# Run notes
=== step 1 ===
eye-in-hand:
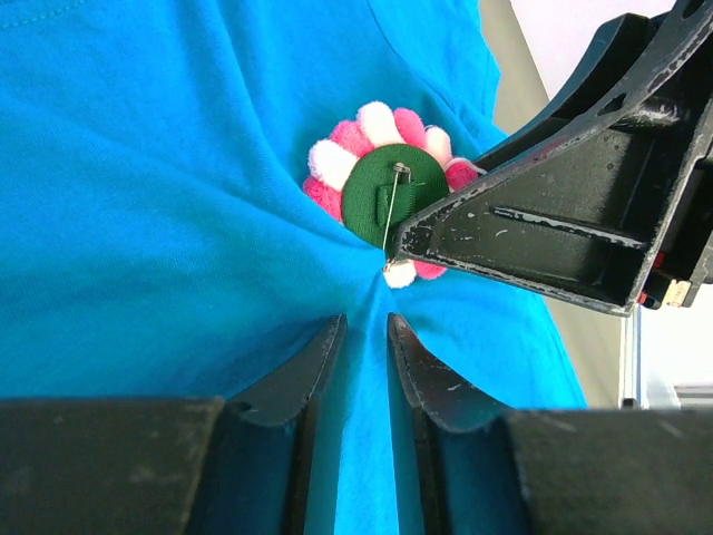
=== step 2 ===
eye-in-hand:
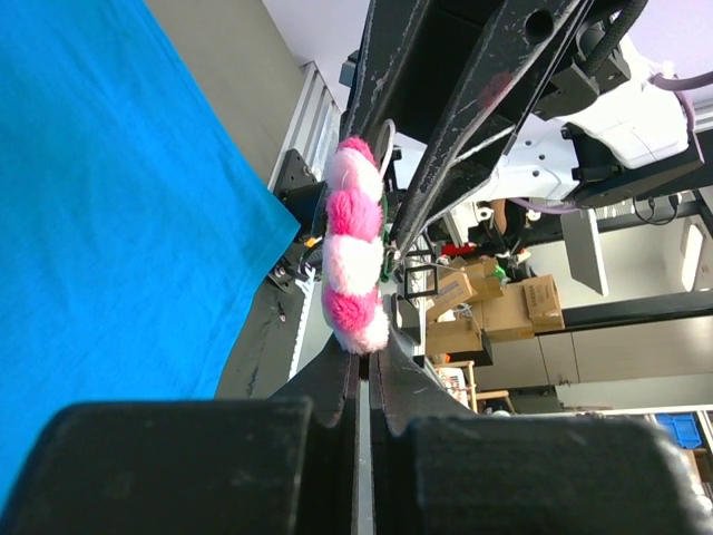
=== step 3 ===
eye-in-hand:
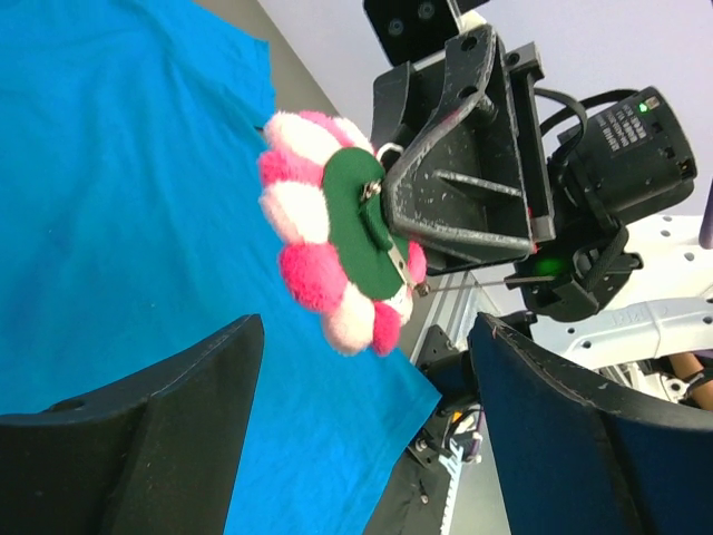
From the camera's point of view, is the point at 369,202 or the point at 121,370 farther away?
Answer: The more distant is the point at 121,370.
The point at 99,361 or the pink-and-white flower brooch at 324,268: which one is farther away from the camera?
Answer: The point at 99,361 sits farther back.
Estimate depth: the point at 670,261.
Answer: About 12.1 inches.
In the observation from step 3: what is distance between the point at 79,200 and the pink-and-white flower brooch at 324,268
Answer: Just about 11.5 inches.
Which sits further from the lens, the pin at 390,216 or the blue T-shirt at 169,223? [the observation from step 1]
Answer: It's the pin.
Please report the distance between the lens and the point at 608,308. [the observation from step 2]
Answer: The camera is 152.7 inches from the point at 608,308.
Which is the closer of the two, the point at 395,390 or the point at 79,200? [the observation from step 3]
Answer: The point at 79,200, by the look of it.
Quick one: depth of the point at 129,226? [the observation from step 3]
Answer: Maybe 13.0 inches.
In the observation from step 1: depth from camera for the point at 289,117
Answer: 6.3 inches.
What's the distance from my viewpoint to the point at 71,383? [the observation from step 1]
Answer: 3.7 inches from the camera.
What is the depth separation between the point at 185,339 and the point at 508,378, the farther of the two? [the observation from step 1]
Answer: My estimate is 5.7 inches.
